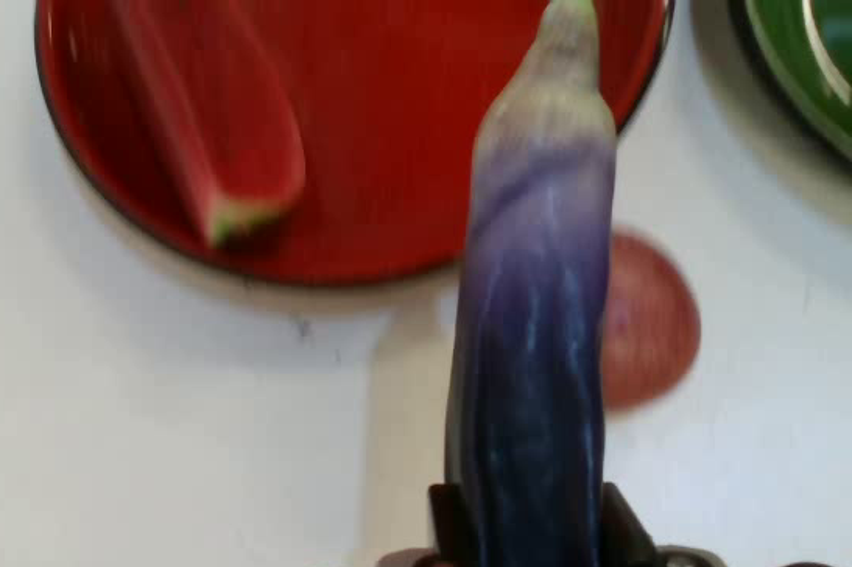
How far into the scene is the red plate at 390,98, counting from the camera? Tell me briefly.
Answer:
15.0 inches or so.
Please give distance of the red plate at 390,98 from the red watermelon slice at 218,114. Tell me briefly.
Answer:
Approximately 3.4 inches.
